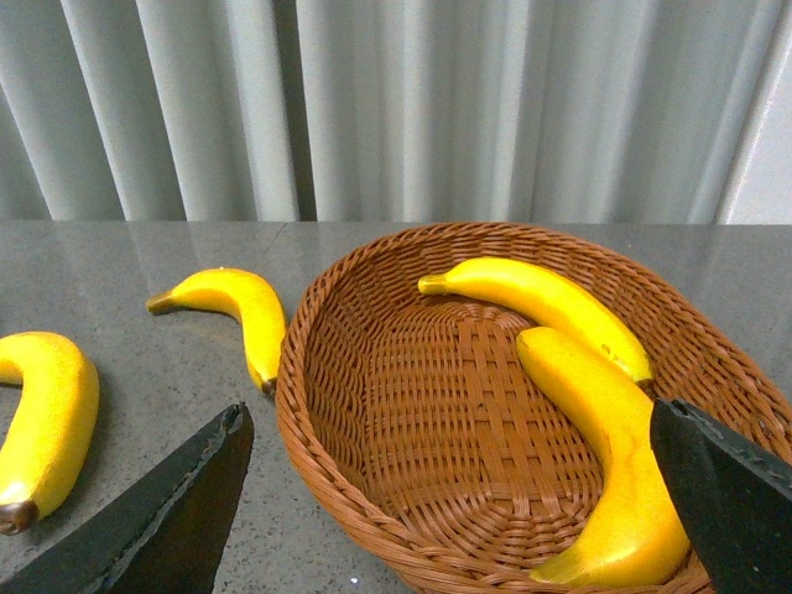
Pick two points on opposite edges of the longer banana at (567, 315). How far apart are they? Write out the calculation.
Physical span ~ 15.9 cm
Opposite edges: (452, 267), (643, 347)
Apparent span = sqrt((643 - 452)**2 + (347 - 267)**2) = 207 px
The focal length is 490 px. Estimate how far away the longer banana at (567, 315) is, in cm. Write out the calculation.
Distance = focal length * physical span / apparent span = 490 * 15.9 / 207 = 37.6 cm
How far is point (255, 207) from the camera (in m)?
0.67
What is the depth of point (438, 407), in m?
0.32
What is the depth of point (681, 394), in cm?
29.7
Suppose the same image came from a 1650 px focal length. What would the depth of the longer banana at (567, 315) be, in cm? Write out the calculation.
Distance = focal length * physical span / apparent span = 1650 * 15.9 / 207 = 126.7 cm
